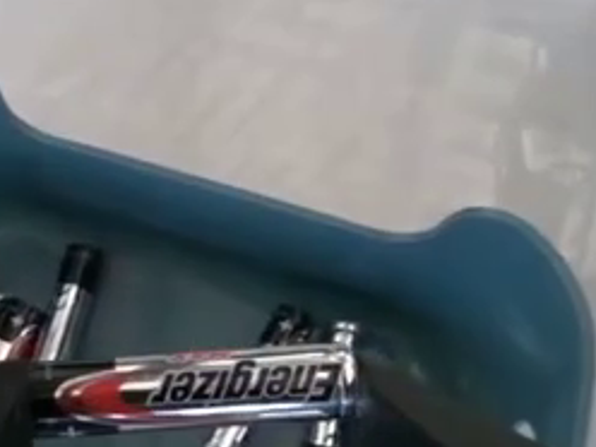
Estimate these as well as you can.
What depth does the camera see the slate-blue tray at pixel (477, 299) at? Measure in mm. 175 millimeters
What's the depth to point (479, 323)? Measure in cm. 17.9 centimeters
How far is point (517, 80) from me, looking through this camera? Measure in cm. 24.9 centimeters
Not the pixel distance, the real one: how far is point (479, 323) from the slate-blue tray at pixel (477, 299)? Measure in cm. 0.7 centimeters
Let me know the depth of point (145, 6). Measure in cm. 24.8 centimeters
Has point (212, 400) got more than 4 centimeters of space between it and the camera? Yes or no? yes
